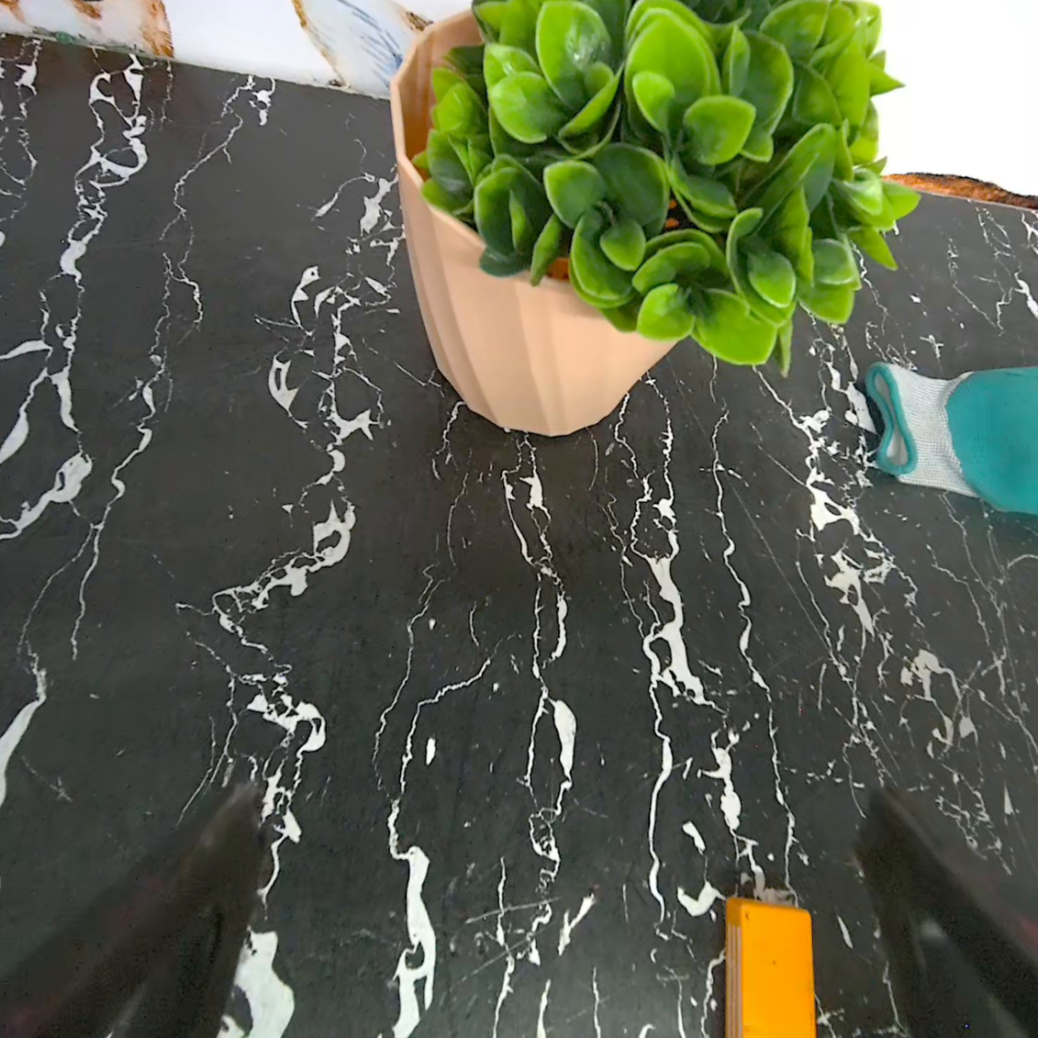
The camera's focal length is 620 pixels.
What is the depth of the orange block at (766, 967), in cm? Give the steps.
Actual size ≈ 3.2 cm
Edge pixels: (726, 967), (813, 967)
Size in the image = 813 − 726 = 87 px
Depth = focal length × actual size ÷ size in the image = 620 × 3.2 ÷ 87 = 22.8 cm
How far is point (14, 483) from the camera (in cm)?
24.4
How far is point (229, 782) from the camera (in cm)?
22.1
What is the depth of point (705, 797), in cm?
25.4
